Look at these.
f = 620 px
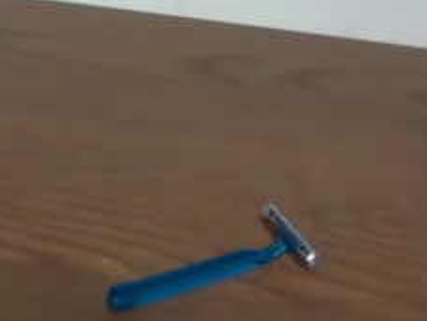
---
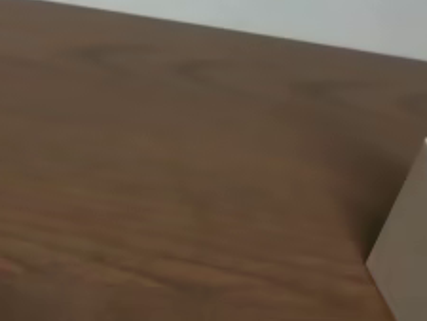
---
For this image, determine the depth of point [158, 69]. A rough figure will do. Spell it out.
fifty-two centimetres
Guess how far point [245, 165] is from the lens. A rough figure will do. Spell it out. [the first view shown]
forty-two centimetres
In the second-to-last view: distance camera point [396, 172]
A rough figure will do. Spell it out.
forty-four centimetres
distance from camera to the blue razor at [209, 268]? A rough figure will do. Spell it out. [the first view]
thirty-three centimetres
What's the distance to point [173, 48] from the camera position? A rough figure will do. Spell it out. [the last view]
fifty-six centimetres
